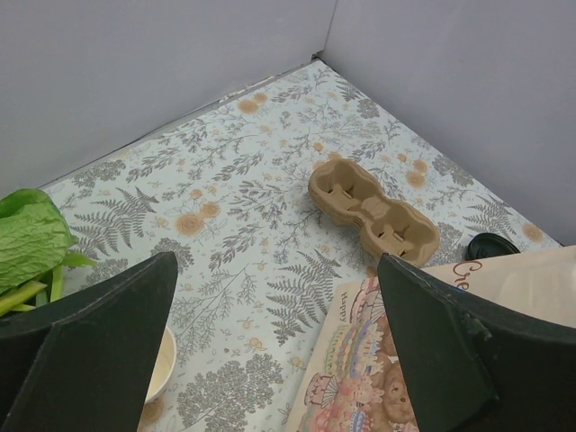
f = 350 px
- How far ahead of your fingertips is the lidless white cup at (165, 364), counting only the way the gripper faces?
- 3.0 centimetres.
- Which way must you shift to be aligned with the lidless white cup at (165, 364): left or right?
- Left.
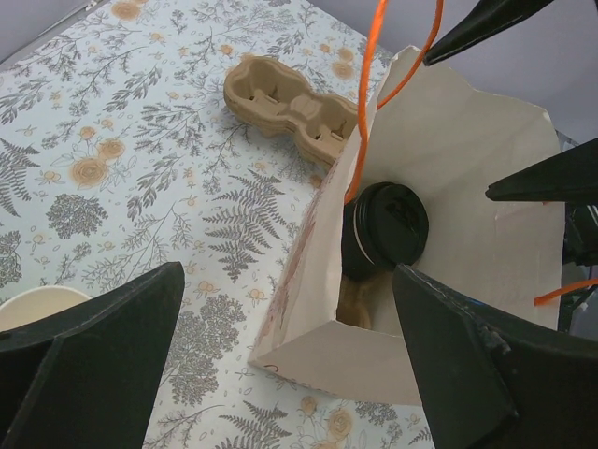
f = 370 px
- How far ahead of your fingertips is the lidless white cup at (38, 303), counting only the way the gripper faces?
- 5.7 centimetres.
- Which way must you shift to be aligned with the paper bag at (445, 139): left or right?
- Right.
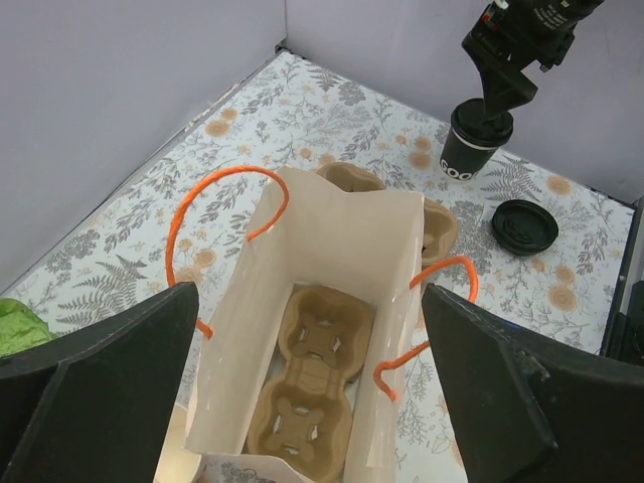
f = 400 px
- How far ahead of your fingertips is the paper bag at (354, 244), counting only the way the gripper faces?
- 15.1 centimetres.
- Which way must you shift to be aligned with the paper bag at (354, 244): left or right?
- Right.
